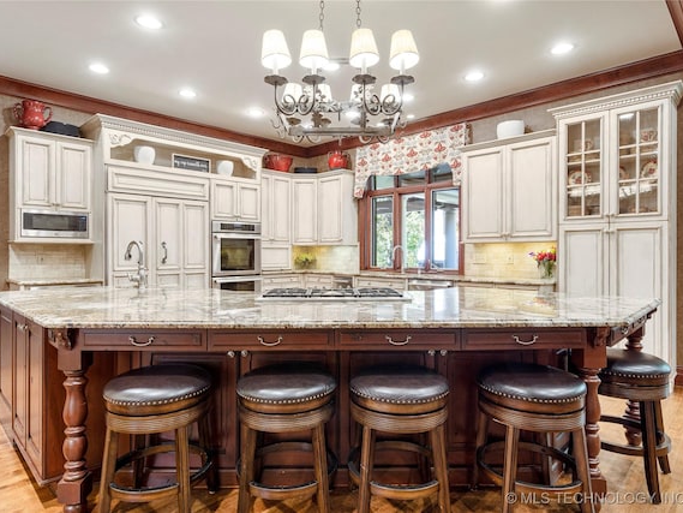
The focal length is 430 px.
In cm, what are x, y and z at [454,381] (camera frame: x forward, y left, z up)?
(212, -56, -62)

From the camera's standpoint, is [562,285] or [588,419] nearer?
[588,419]

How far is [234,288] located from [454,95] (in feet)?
11.4

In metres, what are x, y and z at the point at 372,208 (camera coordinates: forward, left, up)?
(6.22, -0.46, 0.70)

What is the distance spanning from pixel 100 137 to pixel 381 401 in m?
4.15

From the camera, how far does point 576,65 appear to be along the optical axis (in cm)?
389

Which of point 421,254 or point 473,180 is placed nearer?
point 473,180

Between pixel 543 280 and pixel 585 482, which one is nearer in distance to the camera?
pixel 585 482

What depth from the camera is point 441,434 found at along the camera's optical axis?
5.57 feet

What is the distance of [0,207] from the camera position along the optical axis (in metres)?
4.22

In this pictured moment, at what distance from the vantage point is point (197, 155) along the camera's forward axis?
214 inches

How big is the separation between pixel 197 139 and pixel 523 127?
3704mm

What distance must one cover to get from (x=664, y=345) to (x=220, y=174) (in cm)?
491

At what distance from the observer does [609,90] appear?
4074mm

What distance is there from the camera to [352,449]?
2.08 m

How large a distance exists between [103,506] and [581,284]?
13.0 feet

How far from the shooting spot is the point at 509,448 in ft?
5.64

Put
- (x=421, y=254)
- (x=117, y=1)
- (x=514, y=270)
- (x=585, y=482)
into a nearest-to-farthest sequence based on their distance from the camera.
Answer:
(x=585, y=482) < (x=117, y=1) < (x=514, y=270) < (x=421, y=254)

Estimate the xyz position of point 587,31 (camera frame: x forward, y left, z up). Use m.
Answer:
(3.28, -1.89, 1.72)

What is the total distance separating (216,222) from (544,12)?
3928 millimetres

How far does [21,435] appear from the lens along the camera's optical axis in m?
2.37

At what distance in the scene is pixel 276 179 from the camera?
6.10 metres

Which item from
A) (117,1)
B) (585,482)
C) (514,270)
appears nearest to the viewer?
(585,482)
